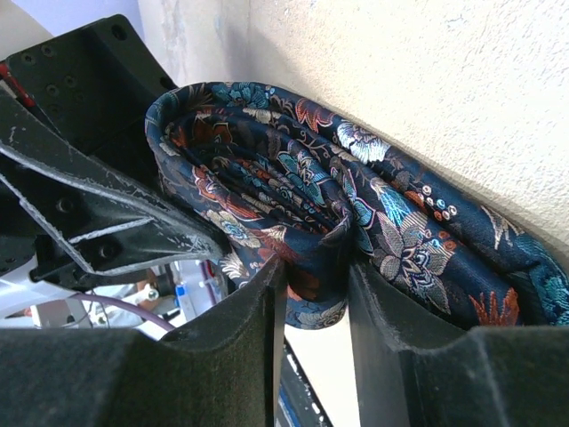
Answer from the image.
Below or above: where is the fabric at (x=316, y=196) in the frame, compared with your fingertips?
above
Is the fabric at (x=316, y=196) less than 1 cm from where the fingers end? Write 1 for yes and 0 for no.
0
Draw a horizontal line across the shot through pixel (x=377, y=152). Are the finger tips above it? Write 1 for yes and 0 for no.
0
